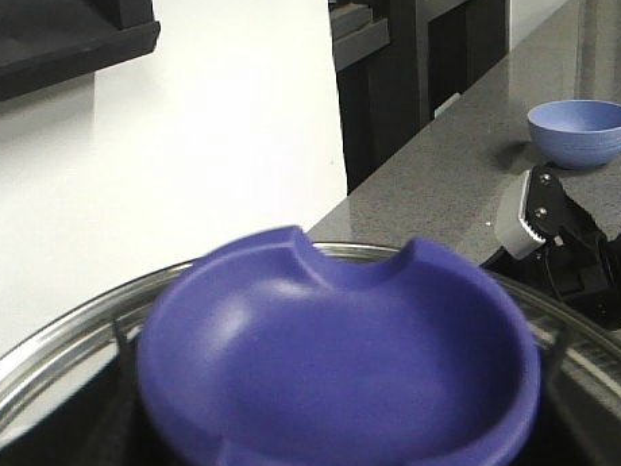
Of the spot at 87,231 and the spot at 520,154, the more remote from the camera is the spot at 520,154.
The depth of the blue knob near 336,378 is 9 cm.
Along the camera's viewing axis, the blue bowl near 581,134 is 88 cm out.
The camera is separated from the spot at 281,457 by 8 cm.
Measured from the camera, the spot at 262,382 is 9 cm away.
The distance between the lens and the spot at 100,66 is 46 cm.
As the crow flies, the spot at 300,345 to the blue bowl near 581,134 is 88 cm.
